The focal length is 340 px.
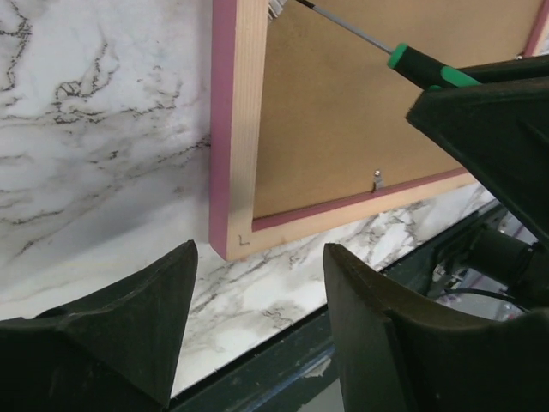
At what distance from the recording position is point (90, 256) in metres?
0.155

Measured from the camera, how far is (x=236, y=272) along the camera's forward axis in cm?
21.7

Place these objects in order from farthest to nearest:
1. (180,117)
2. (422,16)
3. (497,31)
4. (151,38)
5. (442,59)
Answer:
(497,31) > (442,59) > (422,16) > (180,117) > (151,38)

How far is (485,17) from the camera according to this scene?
0.253m

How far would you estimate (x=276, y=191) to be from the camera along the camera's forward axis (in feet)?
0.639

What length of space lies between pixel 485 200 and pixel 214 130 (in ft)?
1.415

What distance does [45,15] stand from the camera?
0.112 metres

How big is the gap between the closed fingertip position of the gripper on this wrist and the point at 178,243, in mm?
57

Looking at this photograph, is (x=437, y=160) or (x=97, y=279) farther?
(x=437, y=160)

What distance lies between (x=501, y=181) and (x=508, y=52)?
251mm

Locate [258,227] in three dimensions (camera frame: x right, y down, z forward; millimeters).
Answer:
(-10, 10, 187)

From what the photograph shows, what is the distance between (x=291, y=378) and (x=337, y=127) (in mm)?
244

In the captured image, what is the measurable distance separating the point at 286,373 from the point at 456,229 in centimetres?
28.4

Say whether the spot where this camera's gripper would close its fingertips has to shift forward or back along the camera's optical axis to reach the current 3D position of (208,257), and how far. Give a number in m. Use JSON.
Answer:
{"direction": "forward", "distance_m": 0.049}

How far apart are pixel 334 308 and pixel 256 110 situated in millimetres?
92

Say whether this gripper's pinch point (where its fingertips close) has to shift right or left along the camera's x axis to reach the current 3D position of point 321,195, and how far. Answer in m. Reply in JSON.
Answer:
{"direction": "right", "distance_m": 0.035}

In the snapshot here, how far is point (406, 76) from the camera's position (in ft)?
0.434

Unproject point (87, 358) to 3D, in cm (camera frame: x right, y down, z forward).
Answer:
(-3.6, 2.8, 6.3)

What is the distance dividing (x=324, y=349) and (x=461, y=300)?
1.094 ft

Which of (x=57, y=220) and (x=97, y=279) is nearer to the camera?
(x=57, y=220)

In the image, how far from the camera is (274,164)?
0.609 feet

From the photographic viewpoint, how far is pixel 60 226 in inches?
5.56

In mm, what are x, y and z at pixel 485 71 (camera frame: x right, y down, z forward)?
(79, -53, 126)

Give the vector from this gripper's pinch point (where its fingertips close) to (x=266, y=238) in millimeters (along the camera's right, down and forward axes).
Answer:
(0, -3, 42)

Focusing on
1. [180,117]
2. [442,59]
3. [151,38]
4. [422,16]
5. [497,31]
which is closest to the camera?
[151,38]

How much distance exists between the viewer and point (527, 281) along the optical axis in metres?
0.392

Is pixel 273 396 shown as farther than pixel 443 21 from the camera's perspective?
Yes
